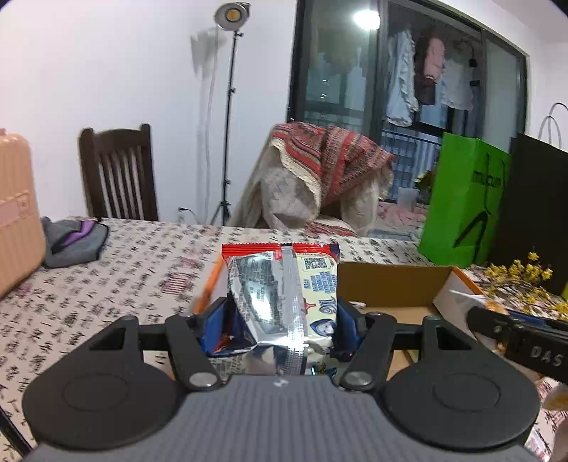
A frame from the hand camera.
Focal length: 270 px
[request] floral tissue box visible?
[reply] no
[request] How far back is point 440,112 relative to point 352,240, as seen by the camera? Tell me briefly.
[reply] The gap is 2.40 m.
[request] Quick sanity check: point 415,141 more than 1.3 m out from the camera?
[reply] yes
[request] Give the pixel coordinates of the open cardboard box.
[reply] 390,284
